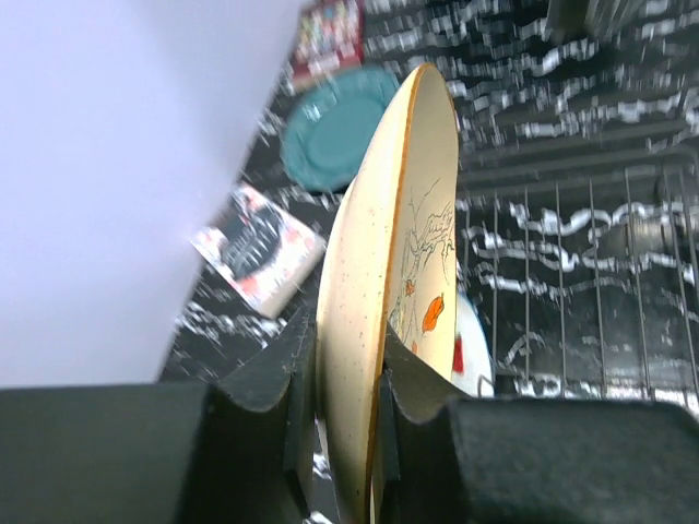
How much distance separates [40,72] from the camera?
0.476m

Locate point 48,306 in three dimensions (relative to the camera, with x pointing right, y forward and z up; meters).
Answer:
(-0.365, 0.508, -0.049)

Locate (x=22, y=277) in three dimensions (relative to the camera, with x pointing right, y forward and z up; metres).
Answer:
(-0.377, 0.482, -0.014)

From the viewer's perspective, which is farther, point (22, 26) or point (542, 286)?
point (22, 26)

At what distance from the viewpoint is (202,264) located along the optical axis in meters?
0.685

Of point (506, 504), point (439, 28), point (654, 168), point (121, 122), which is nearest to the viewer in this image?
point (506, 504)

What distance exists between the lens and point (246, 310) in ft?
1.974

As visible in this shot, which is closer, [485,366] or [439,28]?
[485,366]

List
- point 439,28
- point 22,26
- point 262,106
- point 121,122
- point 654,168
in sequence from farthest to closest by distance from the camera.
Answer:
point 262,106 → point 439,28 → point 121,122 → point 22,26 → point 654,168

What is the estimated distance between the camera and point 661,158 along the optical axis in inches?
16.35

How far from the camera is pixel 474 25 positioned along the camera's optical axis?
59.7 cm

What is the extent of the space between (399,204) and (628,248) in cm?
38.9

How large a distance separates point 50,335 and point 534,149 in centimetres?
61.7

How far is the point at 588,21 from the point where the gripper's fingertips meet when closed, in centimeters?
22.0

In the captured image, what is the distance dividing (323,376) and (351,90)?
0.617 metres

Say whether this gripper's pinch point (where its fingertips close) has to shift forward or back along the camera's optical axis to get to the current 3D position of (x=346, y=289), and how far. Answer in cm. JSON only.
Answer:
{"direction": "back", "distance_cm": 4.4}

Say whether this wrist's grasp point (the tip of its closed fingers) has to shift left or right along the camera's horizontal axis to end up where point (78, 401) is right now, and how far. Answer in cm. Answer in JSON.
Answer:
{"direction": "left", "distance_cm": 2.0}

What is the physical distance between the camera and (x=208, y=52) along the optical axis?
654mm

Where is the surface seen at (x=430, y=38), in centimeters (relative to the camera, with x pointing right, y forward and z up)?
(11.9, 62.9, 33.8)

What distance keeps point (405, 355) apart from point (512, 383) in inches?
13.63

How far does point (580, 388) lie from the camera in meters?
0.377

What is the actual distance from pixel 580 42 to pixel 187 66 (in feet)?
1.749

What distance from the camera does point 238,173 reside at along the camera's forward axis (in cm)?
73.0

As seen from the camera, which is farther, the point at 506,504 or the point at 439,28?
the point at 439,28

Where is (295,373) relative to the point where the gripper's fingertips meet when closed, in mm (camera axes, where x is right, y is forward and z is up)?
(-10, -61, -3)

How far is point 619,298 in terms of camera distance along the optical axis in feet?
1.272

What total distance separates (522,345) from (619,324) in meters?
0.086
